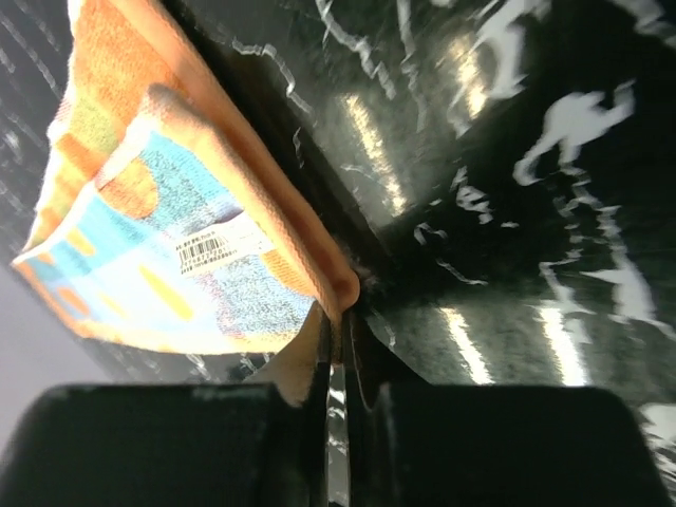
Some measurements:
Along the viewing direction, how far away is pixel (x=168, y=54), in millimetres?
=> I'd say 113 mm.
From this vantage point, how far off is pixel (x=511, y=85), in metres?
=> Pixel (x=511, y=85) sits about 0.074 m away.
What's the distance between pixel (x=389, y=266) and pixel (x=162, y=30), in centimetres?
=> Roughly 9.0 cm.
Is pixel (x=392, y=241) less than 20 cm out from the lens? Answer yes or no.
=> Yes.
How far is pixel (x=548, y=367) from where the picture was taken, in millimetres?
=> Its depth is about 112 mm.
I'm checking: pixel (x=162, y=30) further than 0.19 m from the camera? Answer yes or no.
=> No.
